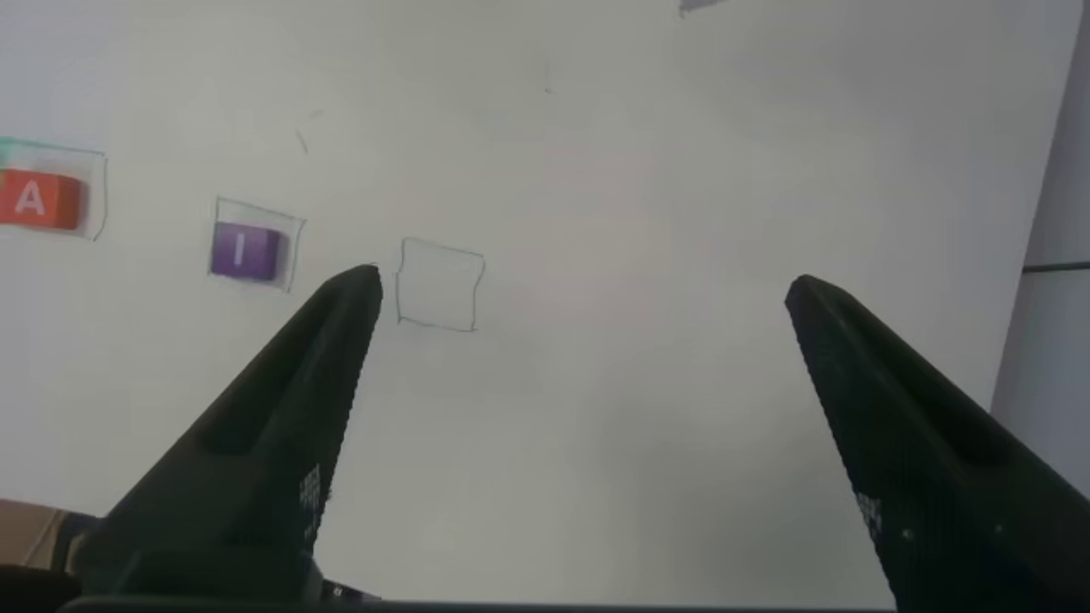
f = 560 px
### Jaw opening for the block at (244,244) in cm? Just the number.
3.4

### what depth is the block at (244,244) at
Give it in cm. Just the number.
30.9

